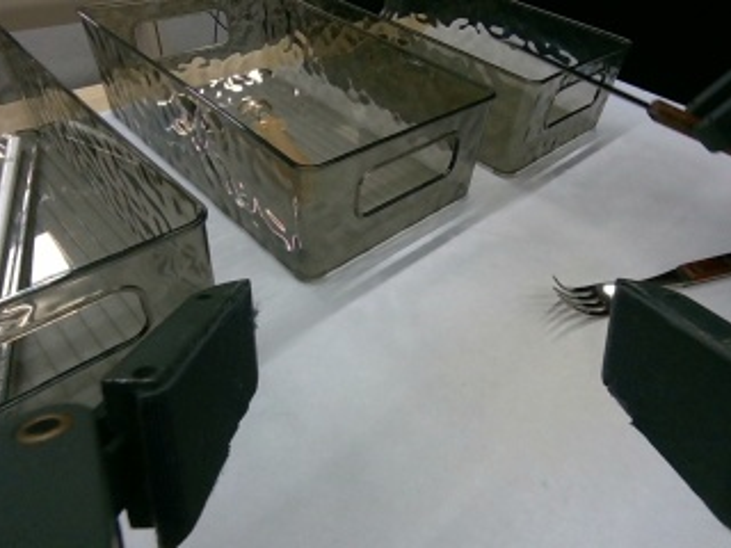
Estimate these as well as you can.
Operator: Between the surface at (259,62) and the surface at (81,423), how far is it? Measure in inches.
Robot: It comes to 18.4 inches.
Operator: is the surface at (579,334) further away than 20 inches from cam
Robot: No.
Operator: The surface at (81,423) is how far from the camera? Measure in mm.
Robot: Maybe 63 millimeters.
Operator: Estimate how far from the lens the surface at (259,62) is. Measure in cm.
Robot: 47.3 centimeters, roughly.
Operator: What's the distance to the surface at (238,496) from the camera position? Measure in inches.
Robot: 7.7 inches, roughly.
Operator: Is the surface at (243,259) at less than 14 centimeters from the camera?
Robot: No.
